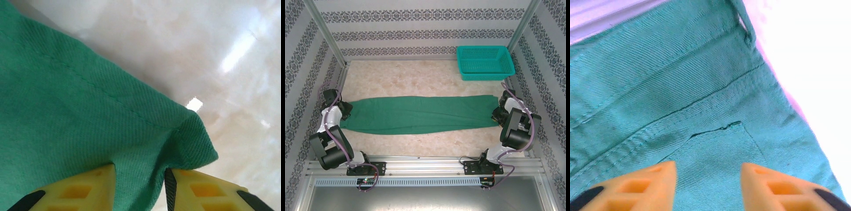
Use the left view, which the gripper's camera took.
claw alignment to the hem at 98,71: left 0.8 inches, then up 2.0 inches
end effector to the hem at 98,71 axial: 0.5 inches
